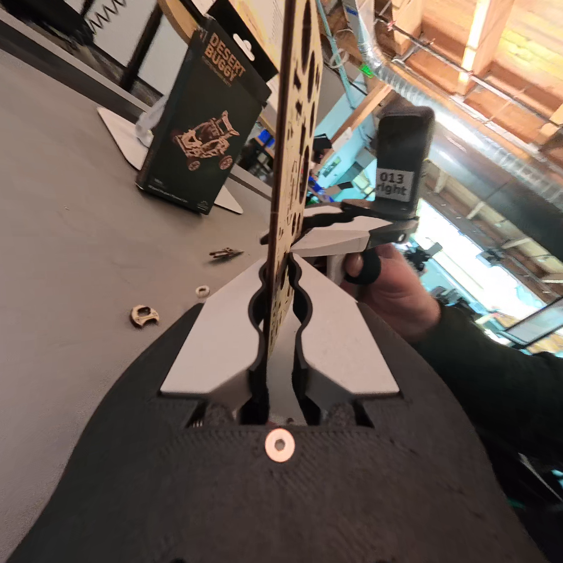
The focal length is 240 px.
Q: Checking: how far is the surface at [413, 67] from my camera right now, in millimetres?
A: 3920 mm.
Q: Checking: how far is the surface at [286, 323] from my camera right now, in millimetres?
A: 305 mm.
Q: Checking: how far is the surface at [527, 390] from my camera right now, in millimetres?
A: 270 mm.
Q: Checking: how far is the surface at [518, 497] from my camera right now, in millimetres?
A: 244 mm.
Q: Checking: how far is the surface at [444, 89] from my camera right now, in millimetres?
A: 3720 mm.
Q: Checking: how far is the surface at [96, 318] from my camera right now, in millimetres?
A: 145 mm.
